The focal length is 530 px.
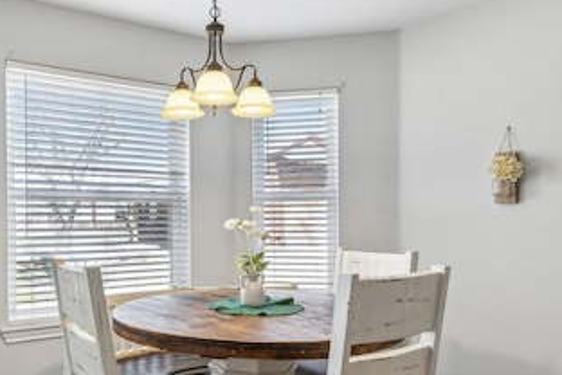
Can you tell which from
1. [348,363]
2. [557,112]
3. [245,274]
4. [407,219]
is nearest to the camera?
[348,363]

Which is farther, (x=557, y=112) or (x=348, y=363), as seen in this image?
(x=557, y=112)

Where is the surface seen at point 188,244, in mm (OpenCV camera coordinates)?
(-633, 383, 3483)

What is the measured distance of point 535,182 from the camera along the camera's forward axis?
3087 mm

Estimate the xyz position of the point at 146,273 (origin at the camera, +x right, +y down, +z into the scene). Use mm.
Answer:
(-869, 551, 3283)

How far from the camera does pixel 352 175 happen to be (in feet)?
12.2

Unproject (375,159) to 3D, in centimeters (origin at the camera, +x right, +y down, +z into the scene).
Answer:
(60, -18, 371)

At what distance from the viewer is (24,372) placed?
2.68 metres

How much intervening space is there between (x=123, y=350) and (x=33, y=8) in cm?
196

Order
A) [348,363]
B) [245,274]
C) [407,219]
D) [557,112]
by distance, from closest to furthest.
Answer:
[348,363] → [245,274] → [557,112] → [407,219]

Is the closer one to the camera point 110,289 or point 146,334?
point 146,334

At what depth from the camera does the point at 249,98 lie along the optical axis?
2.14 m

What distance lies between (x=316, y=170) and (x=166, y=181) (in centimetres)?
103

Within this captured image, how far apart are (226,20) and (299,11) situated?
450 mm

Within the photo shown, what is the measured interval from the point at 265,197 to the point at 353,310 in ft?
7.53

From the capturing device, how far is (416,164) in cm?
361

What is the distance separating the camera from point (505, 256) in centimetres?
319

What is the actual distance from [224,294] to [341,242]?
133 cm

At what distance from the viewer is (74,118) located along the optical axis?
118 inches

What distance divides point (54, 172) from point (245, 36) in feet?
5.23

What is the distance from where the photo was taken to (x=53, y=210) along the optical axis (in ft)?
9.42

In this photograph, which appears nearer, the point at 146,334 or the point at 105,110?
the point at 146,334

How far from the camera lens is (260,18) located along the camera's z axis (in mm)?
3356
